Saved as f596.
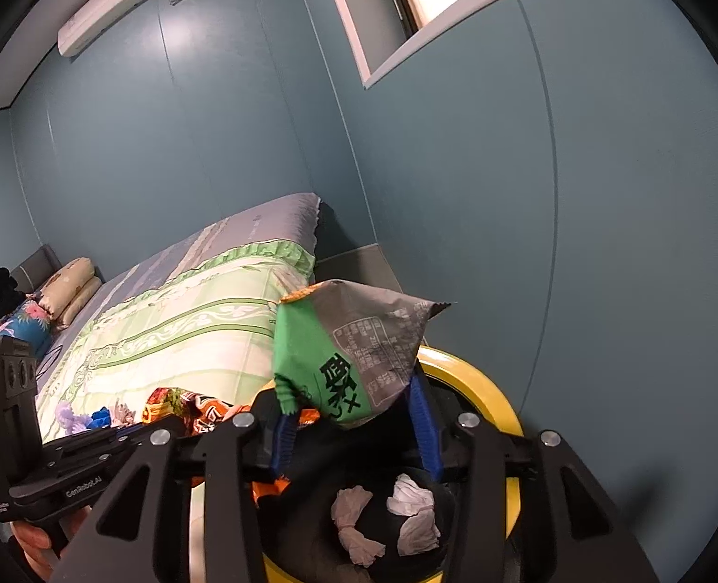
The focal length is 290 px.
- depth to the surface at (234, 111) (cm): 125
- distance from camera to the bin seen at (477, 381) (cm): 24
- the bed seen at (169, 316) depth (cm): 56
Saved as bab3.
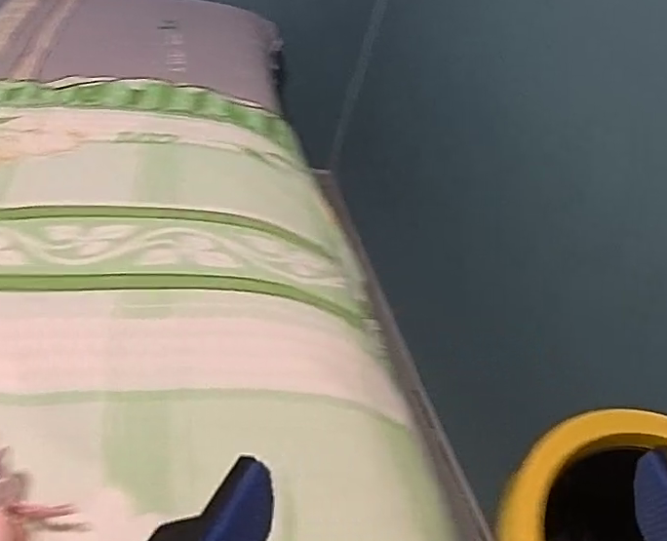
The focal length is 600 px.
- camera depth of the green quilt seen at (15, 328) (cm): 37
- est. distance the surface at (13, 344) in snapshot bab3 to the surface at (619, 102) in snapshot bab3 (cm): 70
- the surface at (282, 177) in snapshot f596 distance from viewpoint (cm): 150
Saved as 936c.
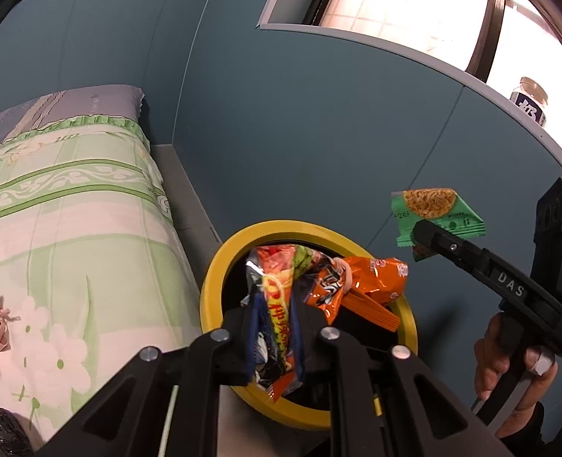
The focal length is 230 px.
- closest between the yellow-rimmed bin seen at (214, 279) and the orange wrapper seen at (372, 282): orange wrapper
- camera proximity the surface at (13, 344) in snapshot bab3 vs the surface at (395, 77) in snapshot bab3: surface at (13, 344) in snapshot bab3
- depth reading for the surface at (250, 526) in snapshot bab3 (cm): 10
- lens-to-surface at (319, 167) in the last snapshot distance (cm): 50
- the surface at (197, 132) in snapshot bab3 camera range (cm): 63
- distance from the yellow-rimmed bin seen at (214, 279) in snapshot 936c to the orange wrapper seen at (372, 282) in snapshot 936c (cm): 15
